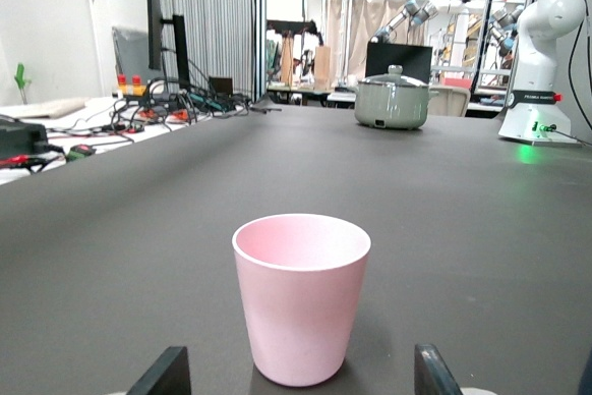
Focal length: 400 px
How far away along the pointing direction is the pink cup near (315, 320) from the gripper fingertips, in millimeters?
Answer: ~38 millimeters.
